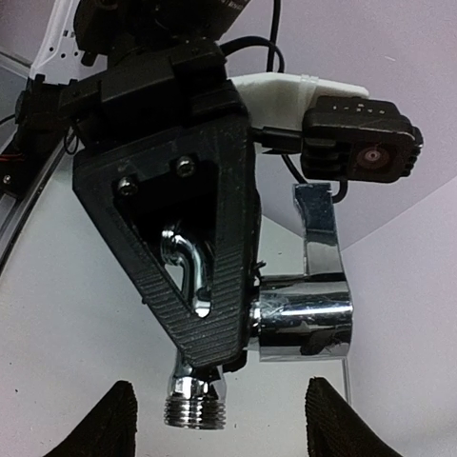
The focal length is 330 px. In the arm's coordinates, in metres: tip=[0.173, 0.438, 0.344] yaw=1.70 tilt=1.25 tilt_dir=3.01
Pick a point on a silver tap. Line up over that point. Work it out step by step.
Silver tap: pixel (306, 319)
Where the gripper would land: (228, 393)
Offset right in the picture: about 0.008 m
Offset up in the picture: about 0.017 m
Picture right, in the arm's axes = (cos(yaw), sin(yaw)) = (cos(1.70), sin(1.70)) = (-0.129, 0.992)
Picture up, in the arm's axes = (-sin(yaw), cos(yaw)) = (-0.992, -0.129)
Move = offset right * picture right + offset up * picture up = 0.008 * (-0.129, 0.992) + 0.017 * (-0.992, -0.129) = (-0.018, 0.006) m
Target = tip + move = (0.173, 0.438) + (-0.018, 0.006) = (0.155, 0.444) m
Distance to move = sqrt((-0.018)^2 + 0.006^2) = 0.019 m
Lined up before moving (within 0.02 m)? 0.019 < 0.02, so yes
